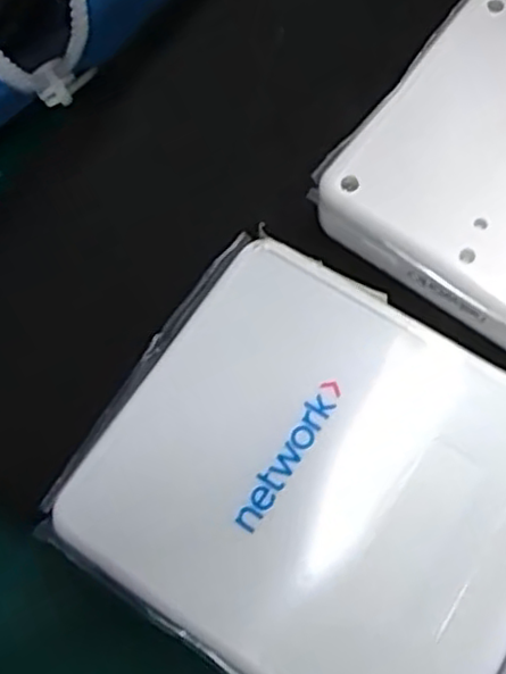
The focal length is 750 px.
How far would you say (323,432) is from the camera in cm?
16.3

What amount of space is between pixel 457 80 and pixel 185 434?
0.377 feet

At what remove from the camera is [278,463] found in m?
0.162

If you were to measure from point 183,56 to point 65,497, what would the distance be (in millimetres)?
135

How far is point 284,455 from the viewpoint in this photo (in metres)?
0.163

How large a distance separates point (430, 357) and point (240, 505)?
0.053 meters

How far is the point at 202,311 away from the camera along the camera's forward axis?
0.177m

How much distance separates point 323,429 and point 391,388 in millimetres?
18

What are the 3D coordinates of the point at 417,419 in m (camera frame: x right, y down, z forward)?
(0.036, 0.018, 0.162)

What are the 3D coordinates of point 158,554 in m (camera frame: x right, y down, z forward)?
(-0.019, 0.045, 0.158)

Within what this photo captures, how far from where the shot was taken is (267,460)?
0.163 meters

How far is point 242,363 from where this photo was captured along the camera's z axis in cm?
17.3

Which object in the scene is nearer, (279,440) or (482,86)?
(279,440)

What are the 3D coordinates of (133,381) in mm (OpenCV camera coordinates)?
(-26, 10, 172)

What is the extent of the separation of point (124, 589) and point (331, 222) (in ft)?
0.324

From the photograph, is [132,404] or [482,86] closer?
[132,404]

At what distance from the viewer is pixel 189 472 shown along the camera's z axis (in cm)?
16.4

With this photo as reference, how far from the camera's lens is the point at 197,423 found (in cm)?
16.8

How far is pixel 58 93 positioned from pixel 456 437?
0.457ft

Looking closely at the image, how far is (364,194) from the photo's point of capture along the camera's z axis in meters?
0.183
